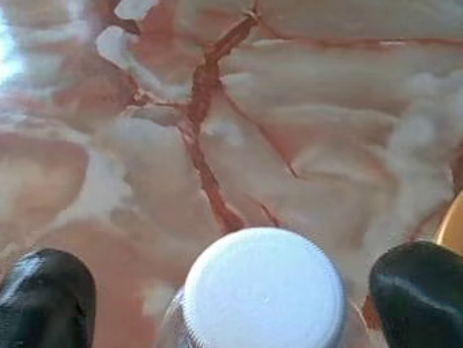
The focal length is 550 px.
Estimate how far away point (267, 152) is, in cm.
26.9
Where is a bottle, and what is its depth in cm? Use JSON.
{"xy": [262, 347], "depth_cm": 8.4}
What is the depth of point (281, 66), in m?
0.30
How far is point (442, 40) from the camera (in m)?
0.30
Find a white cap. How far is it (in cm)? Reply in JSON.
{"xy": [265, 307], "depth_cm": 8.7}
